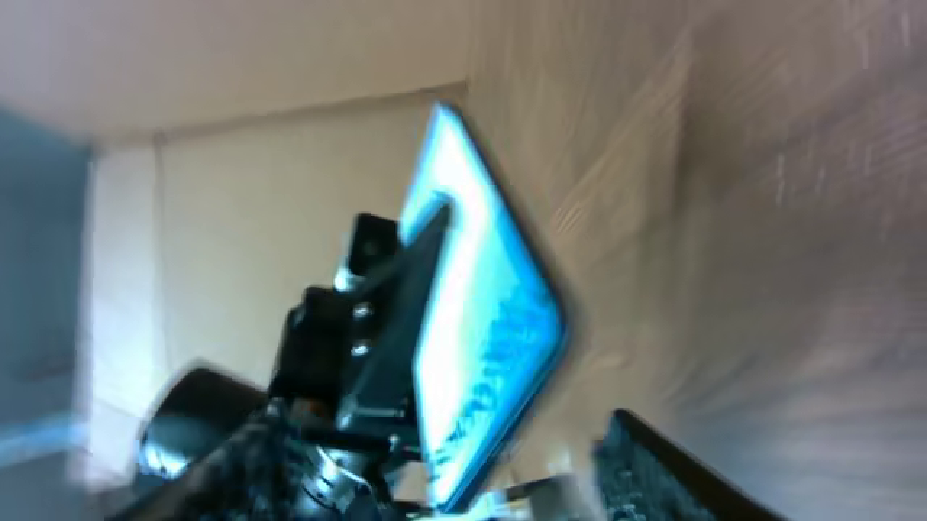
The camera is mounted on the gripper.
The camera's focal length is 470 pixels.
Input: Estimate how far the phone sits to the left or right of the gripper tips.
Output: Right by 0.9 cm
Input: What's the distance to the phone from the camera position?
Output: Roughly 11.9 cm
